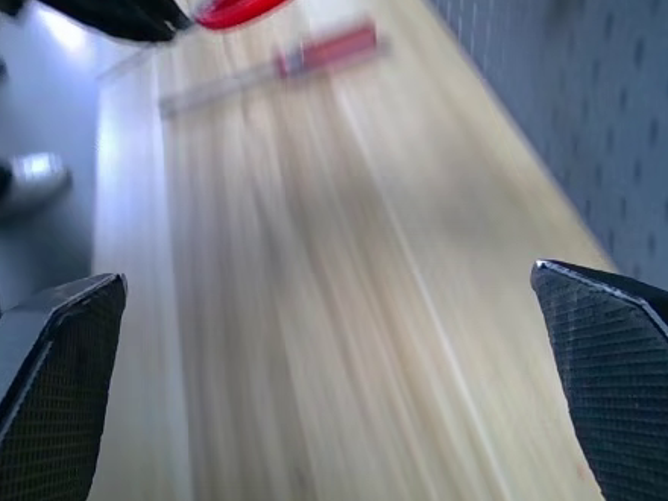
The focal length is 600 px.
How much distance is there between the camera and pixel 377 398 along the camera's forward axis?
0.293 m

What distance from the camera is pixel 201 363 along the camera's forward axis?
0.315m

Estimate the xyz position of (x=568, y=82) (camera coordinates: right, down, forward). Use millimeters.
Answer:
(122, -88, 326)

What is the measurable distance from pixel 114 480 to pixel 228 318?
10.1 centimetres

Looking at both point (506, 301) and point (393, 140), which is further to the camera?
point (393, 140)

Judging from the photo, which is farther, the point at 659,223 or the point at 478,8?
the point at 478,8

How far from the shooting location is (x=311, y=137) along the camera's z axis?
41.8cm

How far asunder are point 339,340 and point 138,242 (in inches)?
5.96

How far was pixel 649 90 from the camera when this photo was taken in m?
0.265

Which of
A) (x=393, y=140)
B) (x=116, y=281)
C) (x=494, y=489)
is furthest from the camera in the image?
(x=393, y=140)

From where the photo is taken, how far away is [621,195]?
0.306 m

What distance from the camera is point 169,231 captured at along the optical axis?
0.379 m

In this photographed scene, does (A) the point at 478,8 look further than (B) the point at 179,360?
Yes

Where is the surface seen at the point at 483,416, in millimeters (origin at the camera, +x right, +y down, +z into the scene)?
(68, 76, 282)

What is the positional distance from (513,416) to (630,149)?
0.441 ft

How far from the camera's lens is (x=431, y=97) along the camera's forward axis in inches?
16.94

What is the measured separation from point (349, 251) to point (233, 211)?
84 millimetres

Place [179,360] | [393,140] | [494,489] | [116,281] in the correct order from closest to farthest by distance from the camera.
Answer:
[116,281]
[494,489]
[179,360]
[393,140]

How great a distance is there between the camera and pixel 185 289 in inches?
13.67

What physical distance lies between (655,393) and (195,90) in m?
0.446

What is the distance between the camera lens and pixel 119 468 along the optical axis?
0.930 feet

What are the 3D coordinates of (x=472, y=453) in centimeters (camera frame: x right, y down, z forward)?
(6.1, 9.0, 27.2)
